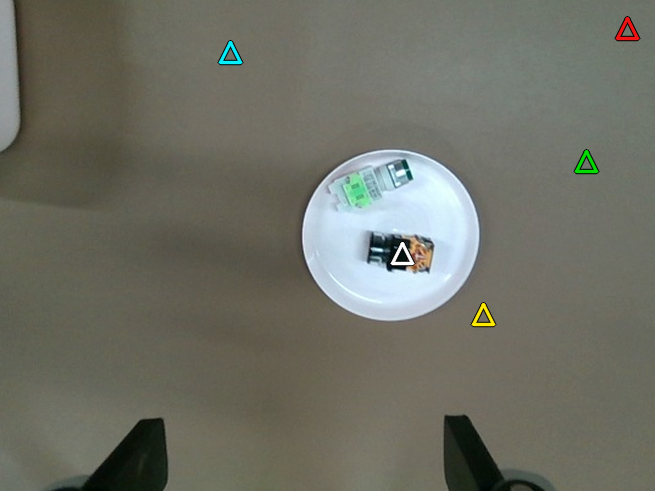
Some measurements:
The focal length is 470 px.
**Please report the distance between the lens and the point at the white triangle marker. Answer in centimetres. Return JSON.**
{"result_cm": 48.7}

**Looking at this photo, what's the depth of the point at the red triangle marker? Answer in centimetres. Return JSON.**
{"result_cm": 44.1}

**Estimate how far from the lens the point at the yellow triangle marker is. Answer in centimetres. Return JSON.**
{"result_cm": 52.7}

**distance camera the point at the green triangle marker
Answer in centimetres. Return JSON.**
{"result_cm": 47.4}

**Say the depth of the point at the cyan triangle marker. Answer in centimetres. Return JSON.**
{"result_cm": 48.3}

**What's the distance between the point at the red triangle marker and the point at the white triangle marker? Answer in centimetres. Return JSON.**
{"result_cm": 30.1}

